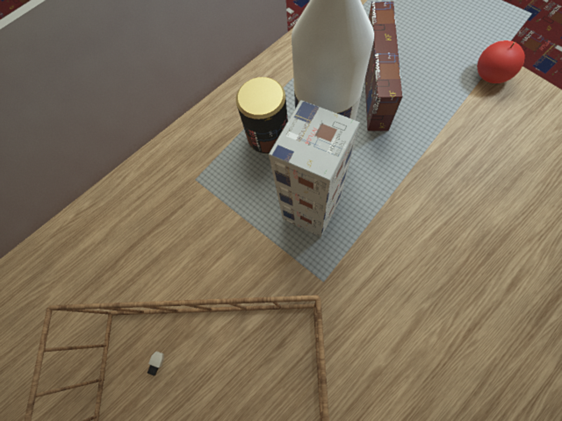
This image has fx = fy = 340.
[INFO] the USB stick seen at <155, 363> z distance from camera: 0.472 metres
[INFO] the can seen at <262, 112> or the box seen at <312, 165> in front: the box
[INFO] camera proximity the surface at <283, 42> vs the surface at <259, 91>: the surface at <259, 91>
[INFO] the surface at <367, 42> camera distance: 0.343 metres
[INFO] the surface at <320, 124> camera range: 0.347 metres
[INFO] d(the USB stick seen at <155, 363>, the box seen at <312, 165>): 0.361 metres
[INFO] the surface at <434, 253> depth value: 0.504 metres
